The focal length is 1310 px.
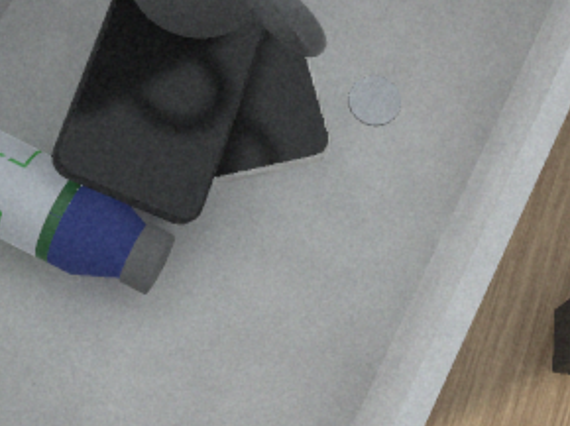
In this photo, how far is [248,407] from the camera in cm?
60.0

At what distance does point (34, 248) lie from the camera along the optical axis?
22.88 inches

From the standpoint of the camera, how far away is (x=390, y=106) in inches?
25.43

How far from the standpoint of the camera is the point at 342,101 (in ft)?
2.122

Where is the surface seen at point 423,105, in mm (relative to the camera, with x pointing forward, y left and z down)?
(650, -68, -53)

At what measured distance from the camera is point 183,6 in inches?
20.21

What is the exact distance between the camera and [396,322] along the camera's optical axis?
2.027ft

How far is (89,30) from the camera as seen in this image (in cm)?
64.5

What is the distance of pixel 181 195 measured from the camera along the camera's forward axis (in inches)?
23.11

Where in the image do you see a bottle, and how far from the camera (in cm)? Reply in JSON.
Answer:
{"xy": [38, 205], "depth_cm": 57.3}

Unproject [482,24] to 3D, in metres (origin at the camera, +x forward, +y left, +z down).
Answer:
(0.665, -0.098, -0.095)
